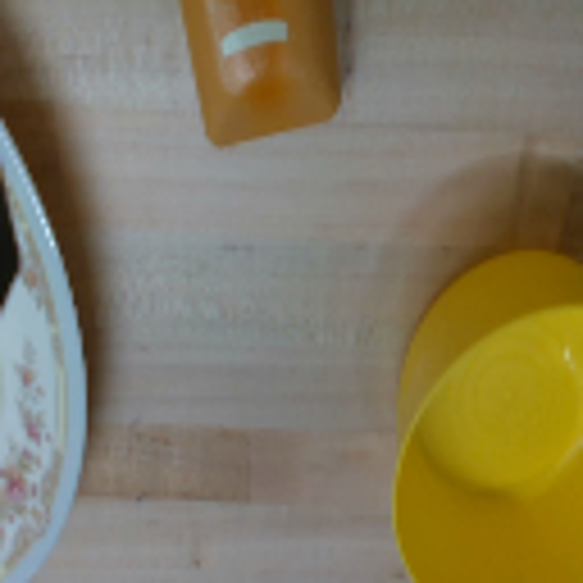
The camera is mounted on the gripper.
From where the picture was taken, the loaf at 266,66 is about 17.4cm away.
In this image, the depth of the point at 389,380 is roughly 24.6cm.
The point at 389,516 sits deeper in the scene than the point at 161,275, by 4.6cm.
